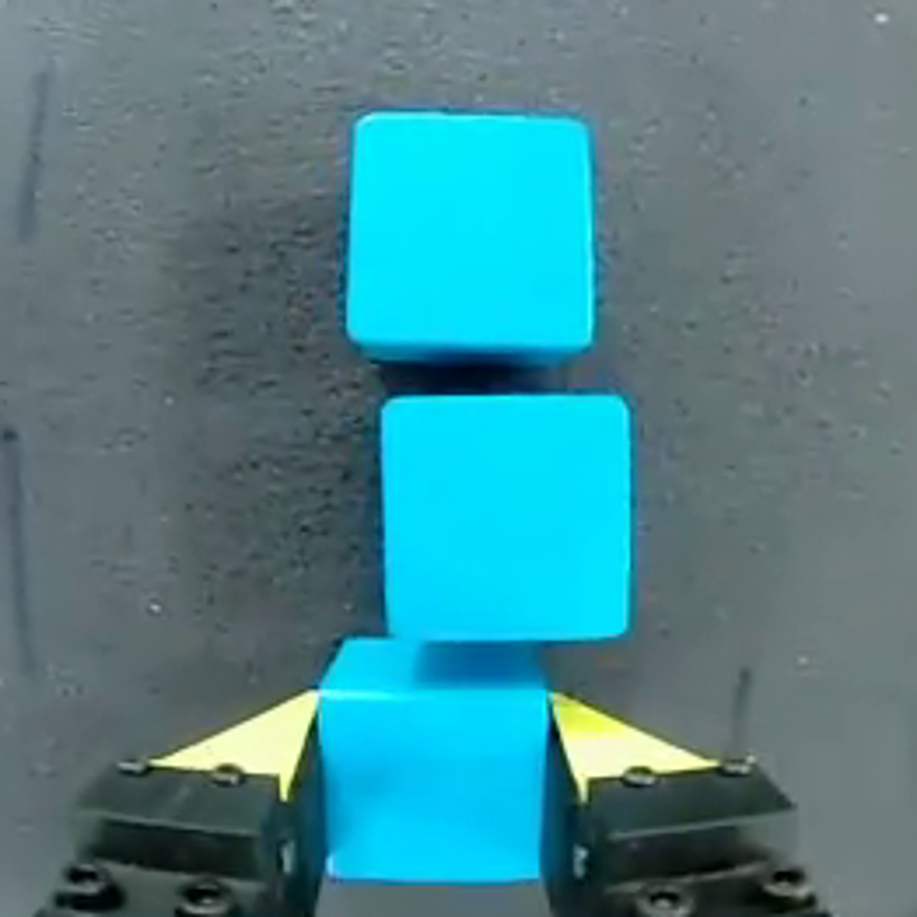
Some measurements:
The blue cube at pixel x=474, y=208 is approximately 1.2 inches in width.
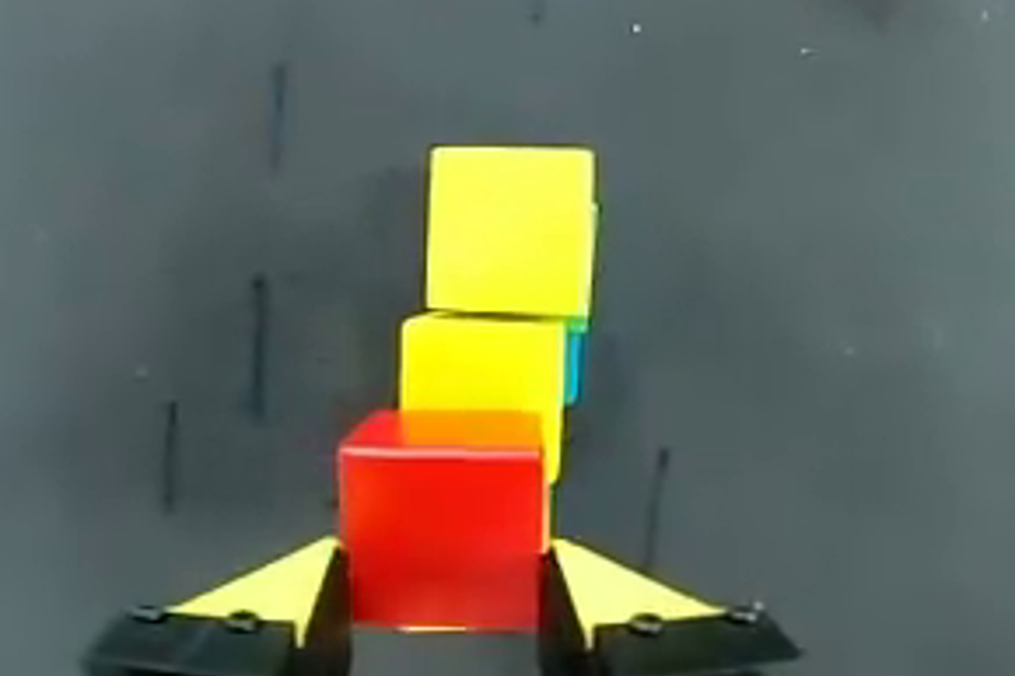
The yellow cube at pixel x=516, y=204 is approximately 1.2 inches in width.
